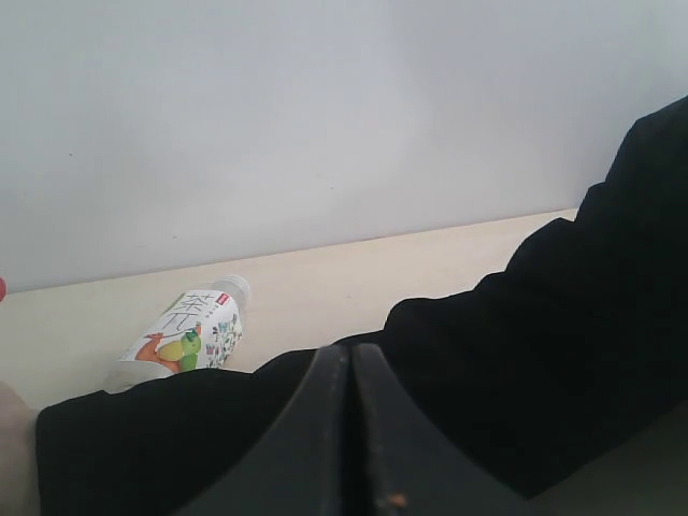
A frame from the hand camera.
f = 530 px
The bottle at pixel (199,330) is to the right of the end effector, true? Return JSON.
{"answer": false}
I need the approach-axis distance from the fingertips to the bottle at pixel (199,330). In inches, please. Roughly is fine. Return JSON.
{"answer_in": 11}
